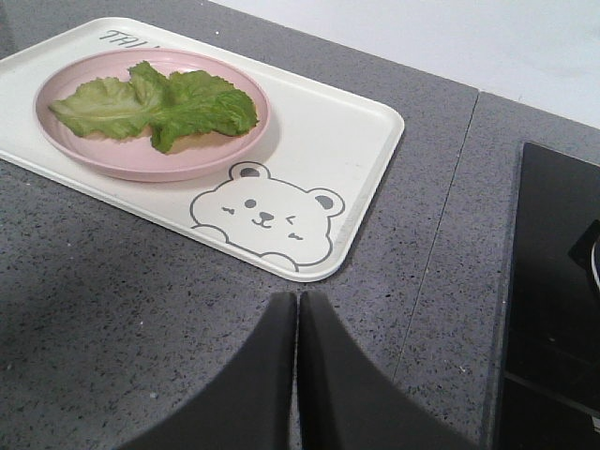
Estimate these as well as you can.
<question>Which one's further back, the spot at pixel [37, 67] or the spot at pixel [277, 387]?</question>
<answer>the spot at pixel [37, 67]</answer>
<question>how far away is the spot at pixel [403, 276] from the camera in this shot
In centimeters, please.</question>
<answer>roughly 34.9 cm</answer>
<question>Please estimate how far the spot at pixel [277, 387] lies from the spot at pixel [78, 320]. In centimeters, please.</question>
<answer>roughly 24.6 cm</answer>
